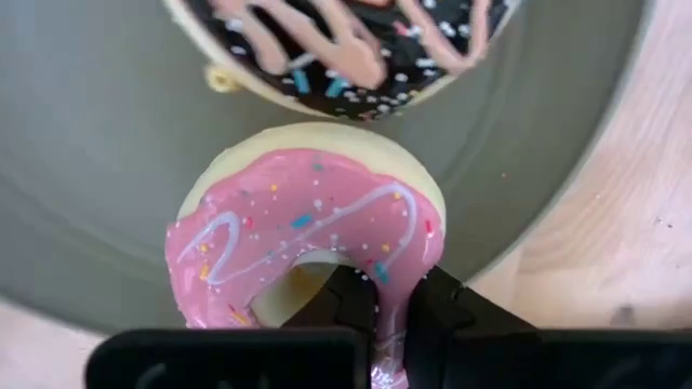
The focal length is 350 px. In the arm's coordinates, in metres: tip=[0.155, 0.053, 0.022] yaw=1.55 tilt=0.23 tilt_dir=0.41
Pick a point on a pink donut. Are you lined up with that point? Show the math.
Pink donut: at (308, 233)
Spot straight below the gripper: (367, 204)
Error right in the picture ~ -0.021 m
Error up in the picture ~ 0.025 m (as if seen from straight overhead; perspective puts the point's pixel below the landing spot)
Picture right, in the arm's axes = (cos(yaw), sin(yaw)) = (cos(1.55), sin(1.55)) = (0.021, 1.000)
Picture up, in the arm's axes = (-sin(yaw), cos(yaw)) = (-1.000, 0.021)
Move = error right * picture right + error up * picture up = -0.021 * (0.021, 1.000) + 0.025 * (-1.000, 0.021) = (-0.025, -0.020) m
Target = tip + move = (0.155, 0.053) + (-0.025, -0.020) = (0.130, 0.033) m
Distance to move = sqrt((-0.025)**2 + (-0.020)**2) = 0.032 m
Lined up (within 0.02 m)? 0.032 >= 0.02, so no
